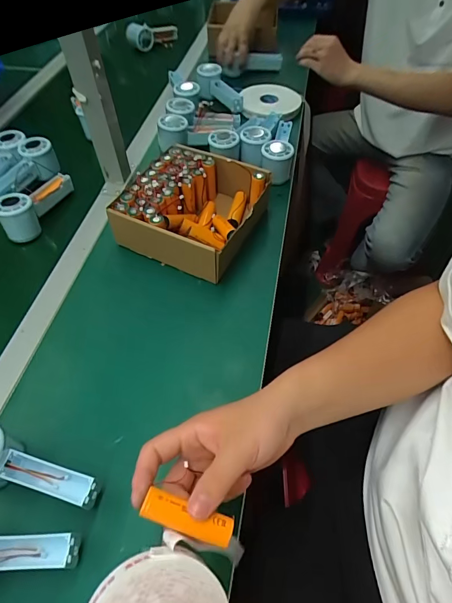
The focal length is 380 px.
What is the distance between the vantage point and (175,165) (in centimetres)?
59.8

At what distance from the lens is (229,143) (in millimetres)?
674

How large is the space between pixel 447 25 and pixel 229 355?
3.347 ft

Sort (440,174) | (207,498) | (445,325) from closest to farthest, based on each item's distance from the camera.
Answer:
(207,498) → (445,325) → (440,174)

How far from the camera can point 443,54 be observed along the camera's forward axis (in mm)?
931

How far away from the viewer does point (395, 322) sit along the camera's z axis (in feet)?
1.356

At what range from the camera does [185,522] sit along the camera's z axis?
0.927ft

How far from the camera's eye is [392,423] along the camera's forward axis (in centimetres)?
42.2

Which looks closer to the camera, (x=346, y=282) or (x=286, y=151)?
(x=286, y=151)

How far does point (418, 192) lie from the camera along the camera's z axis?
1.036m

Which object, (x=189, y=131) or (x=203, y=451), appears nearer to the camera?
(x=203, y=451)

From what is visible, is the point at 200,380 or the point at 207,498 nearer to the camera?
the point at 207,498

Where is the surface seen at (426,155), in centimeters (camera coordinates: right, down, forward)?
(56.7, -41.4, 106.4)

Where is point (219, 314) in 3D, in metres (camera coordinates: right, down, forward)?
(-0.009, 0.018, 0.535)

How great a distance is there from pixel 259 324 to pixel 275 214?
0.231m

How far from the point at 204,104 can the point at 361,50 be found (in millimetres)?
711

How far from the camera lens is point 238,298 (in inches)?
21.84

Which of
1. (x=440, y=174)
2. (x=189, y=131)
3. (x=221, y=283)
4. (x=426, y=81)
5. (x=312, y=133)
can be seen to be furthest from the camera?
(x=312, y=133)

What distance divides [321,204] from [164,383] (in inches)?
42.46

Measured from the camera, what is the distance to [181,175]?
57.2 cm

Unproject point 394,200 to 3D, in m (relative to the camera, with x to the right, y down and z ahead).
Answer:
(0.458, -0.276, 1.020)

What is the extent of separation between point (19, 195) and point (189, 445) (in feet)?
1.609

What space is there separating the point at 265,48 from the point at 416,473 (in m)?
1.017
